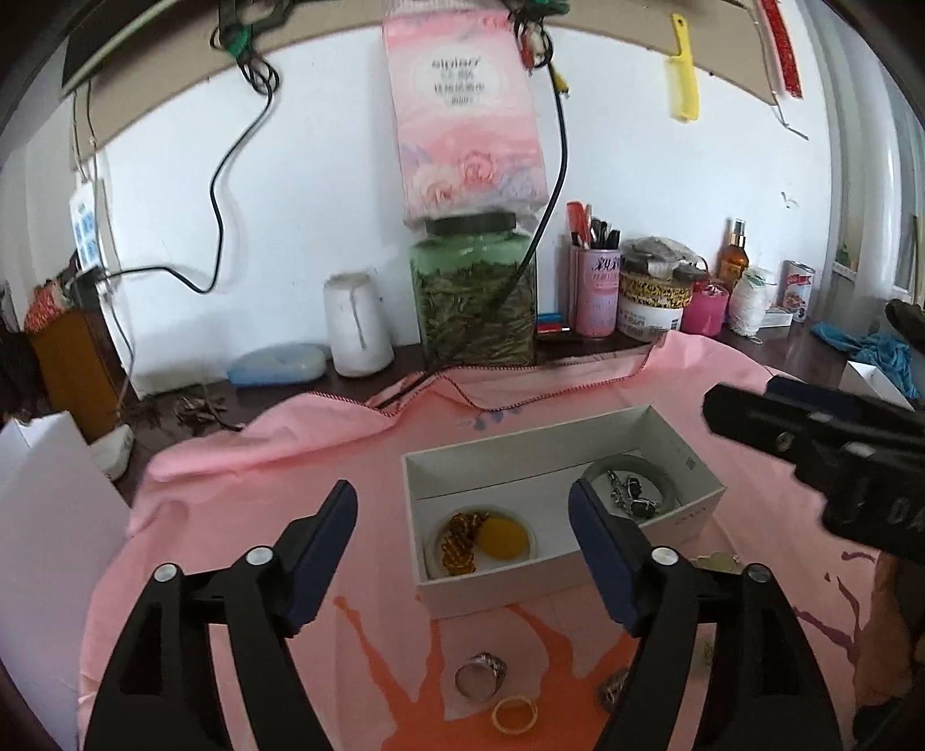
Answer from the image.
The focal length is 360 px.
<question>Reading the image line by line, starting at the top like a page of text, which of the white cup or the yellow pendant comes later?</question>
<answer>the yellow pendant</answer>
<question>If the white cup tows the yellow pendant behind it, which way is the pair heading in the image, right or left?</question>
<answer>left</answer>
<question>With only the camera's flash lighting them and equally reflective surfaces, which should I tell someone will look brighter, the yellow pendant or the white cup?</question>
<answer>the yellow pendant</answer>
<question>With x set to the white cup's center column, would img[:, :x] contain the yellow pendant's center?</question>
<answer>no</answer>
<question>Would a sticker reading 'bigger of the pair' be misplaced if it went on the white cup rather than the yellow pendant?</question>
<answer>no</answer>
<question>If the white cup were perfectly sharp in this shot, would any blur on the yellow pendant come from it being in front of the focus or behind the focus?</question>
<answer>in front of the focus</answer>
